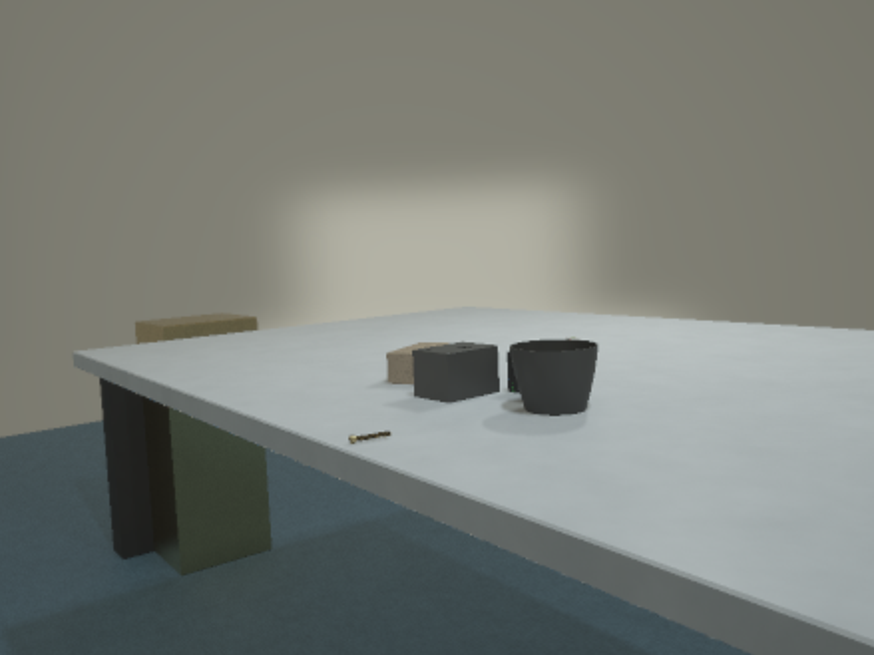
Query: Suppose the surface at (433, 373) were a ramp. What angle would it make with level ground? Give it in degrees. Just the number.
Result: 90
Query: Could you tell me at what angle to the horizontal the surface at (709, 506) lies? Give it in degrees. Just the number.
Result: 0
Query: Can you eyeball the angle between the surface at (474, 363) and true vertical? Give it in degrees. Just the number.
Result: 0
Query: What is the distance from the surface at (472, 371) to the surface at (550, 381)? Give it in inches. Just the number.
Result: 5
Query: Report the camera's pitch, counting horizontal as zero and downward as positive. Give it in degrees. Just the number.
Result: 6
